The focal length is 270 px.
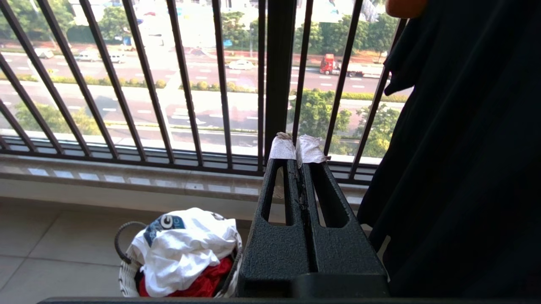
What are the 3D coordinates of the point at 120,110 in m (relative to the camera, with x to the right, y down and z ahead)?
(-0.602, -0.170, 1.096)

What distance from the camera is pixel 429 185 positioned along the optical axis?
0.499m

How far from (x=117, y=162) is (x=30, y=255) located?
0.580 m

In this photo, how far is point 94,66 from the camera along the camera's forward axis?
95.5cm

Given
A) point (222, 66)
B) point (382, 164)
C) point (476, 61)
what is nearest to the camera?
point (476, 61)

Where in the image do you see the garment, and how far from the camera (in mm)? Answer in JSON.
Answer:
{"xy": [181, 248], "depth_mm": 825}

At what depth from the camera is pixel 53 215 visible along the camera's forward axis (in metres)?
1.384

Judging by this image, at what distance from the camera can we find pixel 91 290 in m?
1.145

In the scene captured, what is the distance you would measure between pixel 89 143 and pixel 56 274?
58.1 cm

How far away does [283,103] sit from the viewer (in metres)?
1.002

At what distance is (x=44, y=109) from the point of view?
112.2 centimetres

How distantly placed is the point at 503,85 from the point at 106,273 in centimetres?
145.3

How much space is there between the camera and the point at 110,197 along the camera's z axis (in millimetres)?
1302

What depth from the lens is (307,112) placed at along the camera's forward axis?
3.342ft

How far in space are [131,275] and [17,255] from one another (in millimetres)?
771

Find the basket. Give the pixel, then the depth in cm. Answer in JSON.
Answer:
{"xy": [127, 278], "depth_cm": 88.1}

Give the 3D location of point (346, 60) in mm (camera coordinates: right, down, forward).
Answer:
(228, -283, 838)

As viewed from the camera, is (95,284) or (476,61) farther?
(95,284)

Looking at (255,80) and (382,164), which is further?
(255,80)
